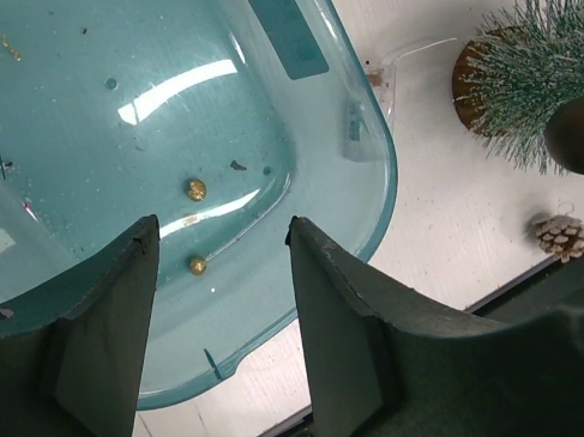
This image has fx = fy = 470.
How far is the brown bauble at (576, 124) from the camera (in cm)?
26.9
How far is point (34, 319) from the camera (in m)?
0.07
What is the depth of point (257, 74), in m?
0.35
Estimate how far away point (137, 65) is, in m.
0.32
